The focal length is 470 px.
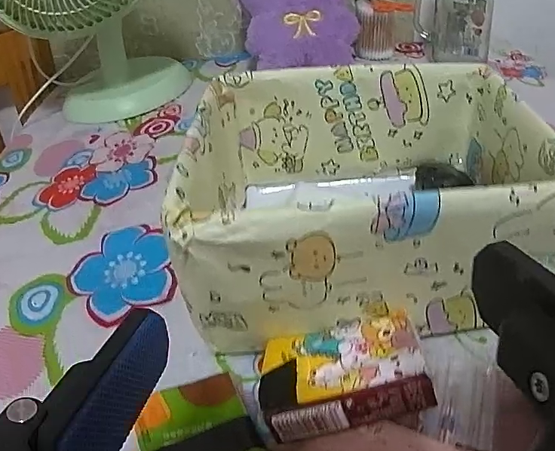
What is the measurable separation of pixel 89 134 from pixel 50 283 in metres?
0.23

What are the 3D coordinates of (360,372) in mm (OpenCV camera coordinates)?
(32, 61, 181)

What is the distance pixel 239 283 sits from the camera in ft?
0.64

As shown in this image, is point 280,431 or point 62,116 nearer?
point 280,431

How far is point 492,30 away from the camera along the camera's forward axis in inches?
24.89

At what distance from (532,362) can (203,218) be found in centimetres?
13.9

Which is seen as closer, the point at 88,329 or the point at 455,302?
the point at 455,302

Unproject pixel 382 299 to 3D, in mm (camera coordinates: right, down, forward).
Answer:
(48, 35, 210)

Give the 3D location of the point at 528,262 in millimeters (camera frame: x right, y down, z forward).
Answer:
(48, 8, 80)

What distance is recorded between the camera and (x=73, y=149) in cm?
45.6

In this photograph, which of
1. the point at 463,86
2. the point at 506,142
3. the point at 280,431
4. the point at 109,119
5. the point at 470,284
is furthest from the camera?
the point at 109,119

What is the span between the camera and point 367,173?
1.093 feet

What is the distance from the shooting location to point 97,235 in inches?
13.39

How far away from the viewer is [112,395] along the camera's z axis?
0.09 meters

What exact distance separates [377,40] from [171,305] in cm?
45.3

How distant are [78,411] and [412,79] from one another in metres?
0.28

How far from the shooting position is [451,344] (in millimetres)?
234

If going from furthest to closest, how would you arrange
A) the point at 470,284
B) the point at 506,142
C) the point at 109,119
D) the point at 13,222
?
the point at 109,119
the point at 13,222
the point at 506,142
the point at 470,284

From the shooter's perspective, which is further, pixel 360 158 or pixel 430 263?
pixel 360 158

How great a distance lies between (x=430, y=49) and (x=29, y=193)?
0.51 metres

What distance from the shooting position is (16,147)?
480mm

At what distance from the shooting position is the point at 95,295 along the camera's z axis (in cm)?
29.0

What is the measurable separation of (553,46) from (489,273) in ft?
2.53
